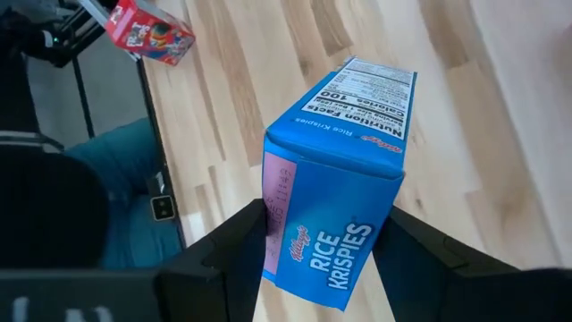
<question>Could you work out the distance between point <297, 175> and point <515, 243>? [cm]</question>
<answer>36.0 cm.</answer>
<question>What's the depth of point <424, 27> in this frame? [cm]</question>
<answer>36.3 cm.</answer>
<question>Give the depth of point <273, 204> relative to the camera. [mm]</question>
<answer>98 mm.</answer>
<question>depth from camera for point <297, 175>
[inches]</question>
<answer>3.5 in.</answer>
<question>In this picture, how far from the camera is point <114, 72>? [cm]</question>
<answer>184.1 cm.</answer>
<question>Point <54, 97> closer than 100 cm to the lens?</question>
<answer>No.</answer>
